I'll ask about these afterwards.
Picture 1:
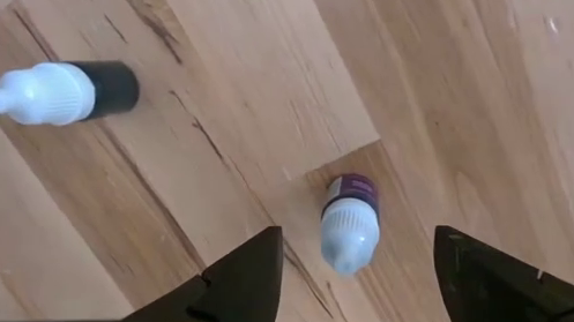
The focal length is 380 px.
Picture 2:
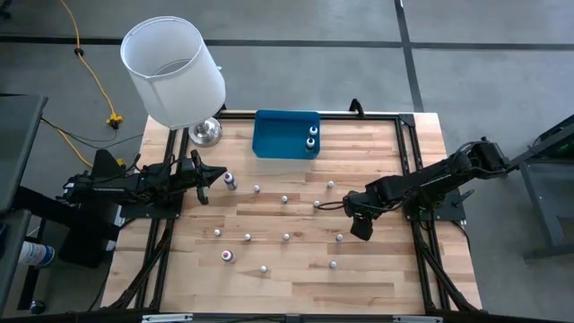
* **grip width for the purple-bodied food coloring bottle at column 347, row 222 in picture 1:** 0.7 inches.
